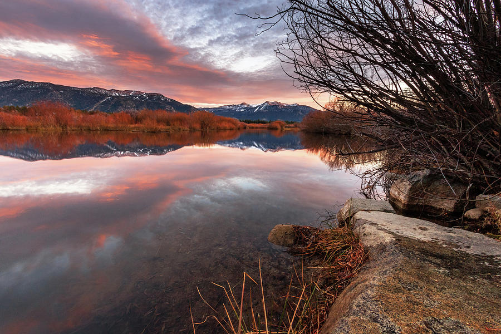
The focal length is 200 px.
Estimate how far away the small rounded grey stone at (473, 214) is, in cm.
274.4
